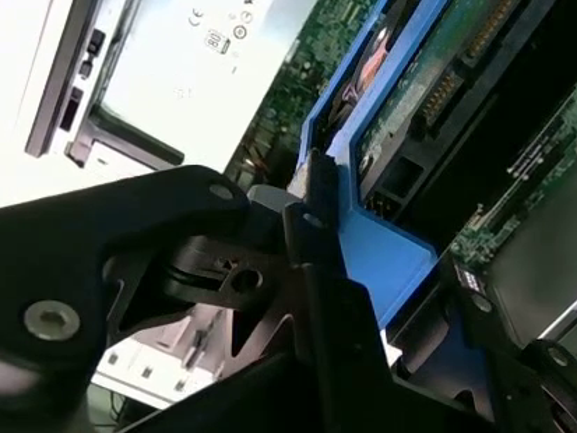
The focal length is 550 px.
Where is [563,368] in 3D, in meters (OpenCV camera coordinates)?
(0.058, 0.032, 0.110)

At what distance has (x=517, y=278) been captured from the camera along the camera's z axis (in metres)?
0.430

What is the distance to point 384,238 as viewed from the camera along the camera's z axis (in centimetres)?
13.2

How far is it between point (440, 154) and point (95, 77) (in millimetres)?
222

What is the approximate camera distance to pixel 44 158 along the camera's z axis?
0.321 m

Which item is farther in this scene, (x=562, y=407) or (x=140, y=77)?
(x=140, y=77)

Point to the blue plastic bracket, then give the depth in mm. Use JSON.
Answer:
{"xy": [375, 243], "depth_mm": 133}

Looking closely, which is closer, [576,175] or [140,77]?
[140,77]

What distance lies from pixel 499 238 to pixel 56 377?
473mm

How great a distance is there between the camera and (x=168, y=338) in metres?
0.576

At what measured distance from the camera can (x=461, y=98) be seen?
5.00 inches

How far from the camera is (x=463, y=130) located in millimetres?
128

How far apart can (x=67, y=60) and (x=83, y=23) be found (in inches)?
0.82

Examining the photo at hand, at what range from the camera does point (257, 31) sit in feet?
0.946

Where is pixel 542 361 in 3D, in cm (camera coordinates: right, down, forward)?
(5.3, 3.0, 11.1)

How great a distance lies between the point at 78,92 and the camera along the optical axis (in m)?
0.303

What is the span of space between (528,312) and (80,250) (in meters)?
0.369
